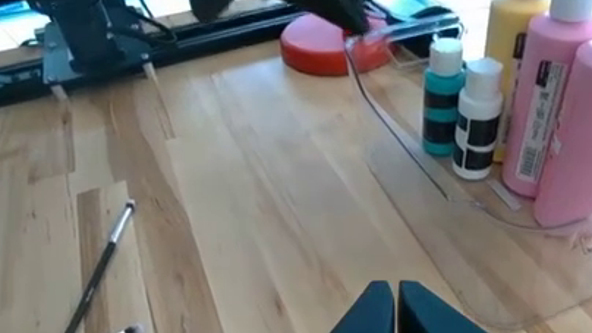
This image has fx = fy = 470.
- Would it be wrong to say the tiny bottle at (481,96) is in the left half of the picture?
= yes
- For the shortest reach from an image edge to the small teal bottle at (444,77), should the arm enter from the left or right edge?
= right
